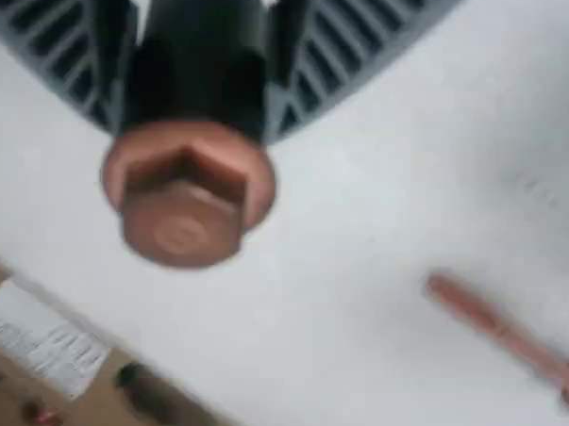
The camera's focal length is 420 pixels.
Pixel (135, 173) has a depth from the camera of 6.7 cm.
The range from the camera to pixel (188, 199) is 6.3 cm.
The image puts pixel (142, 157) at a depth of 6.7 cm.
